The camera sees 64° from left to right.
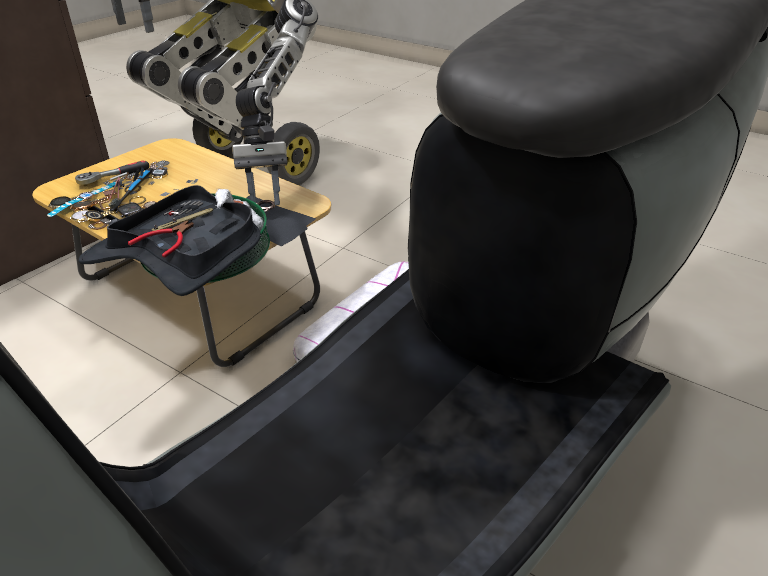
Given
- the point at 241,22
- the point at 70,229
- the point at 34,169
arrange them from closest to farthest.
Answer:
the point at 34,169
the point at 70,229
the point at 241,22

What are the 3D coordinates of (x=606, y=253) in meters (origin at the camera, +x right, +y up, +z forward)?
(0.263, 0.041, 0.725)

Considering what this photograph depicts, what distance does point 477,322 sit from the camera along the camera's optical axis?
2.905 feet

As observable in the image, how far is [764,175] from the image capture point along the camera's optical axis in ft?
7.10

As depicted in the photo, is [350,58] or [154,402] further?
[350,58]

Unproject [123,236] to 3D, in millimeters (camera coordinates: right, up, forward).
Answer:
(-475, 94, 1120)

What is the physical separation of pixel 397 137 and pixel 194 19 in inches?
33.34

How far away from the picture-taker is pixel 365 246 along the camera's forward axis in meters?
1.77

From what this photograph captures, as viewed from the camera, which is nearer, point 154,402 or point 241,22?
point 154,402

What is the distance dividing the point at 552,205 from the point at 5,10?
133.8cm

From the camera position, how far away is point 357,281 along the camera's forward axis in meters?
1.63

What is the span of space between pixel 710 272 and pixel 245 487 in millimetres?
1445

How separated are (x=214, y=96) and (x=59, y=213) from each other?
0.55m

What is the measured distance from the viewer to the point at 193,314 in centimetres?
151.6

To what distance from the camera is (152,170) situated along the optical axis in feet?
4.93

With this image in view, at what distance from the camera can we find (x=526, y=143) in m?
0.66

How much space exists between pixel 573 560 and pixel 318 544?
1.744 ft

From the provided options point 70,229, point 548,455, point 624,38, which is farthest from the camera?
point 70,229

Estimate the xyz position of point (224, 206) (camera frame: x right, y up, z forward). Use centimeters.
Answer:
(-32.1, 16.4, 123.7)

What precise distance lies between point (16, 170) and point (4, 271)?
10.57 inches

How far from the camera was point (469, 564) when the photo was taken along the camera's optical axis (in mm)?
685

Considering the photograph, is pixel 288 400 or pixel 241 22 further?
pixel 241 22

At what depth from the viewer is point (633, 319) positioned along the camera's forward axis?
2.736ft
